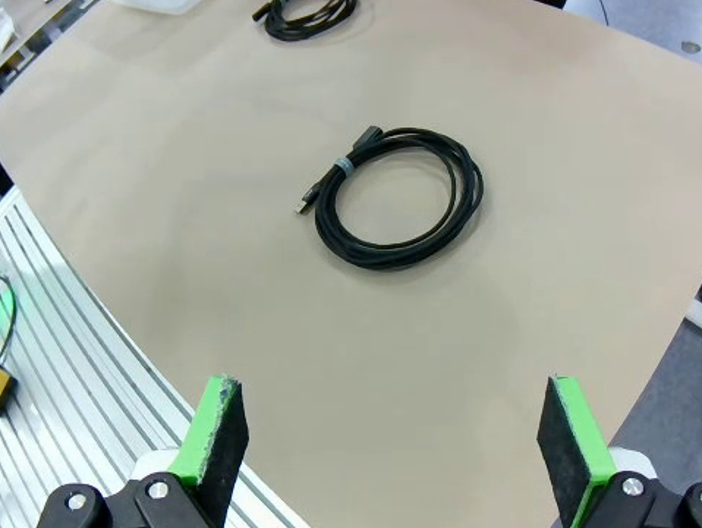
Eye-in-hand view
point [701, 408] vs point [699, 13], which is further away Point [699, 13]
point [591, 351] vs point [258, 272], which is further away Point [258, 272]
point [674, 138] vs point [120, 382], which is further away Point [120, 382]
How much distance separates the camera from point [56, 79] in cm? 84.5 centimetres
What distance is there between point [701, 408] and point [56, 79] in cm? 156.5 centimetres
